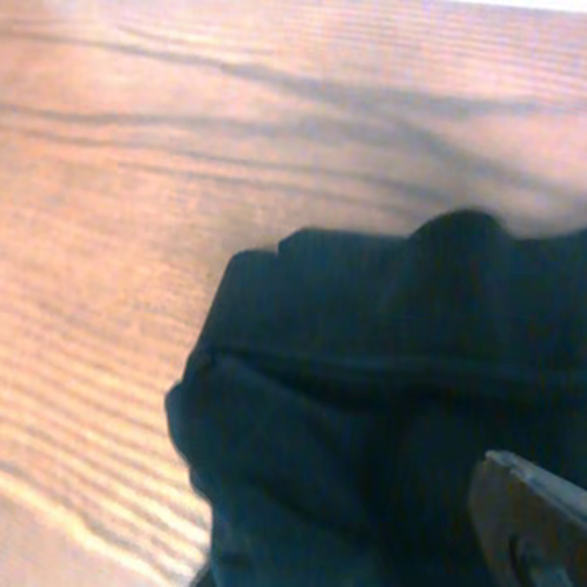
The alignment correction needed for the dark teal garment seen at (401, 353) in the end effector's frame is 7.3 centimetres right and 4.6 centimetres down.
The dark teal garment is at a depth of 21.9 centimetres.
